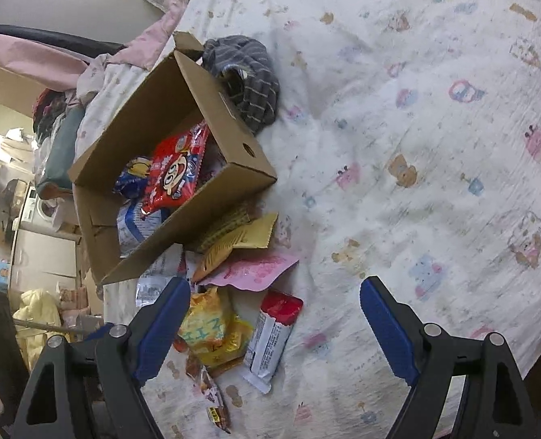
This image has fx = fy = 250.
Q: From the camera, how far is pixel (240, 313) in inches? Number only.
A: 9.6
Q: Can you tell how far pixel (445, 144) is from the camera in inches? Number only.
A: 5.4
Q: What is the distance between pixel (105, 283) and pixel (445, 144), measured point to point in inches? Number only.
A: 16.3
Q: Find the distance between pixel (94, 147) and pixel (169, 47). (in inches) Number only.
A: 19.5
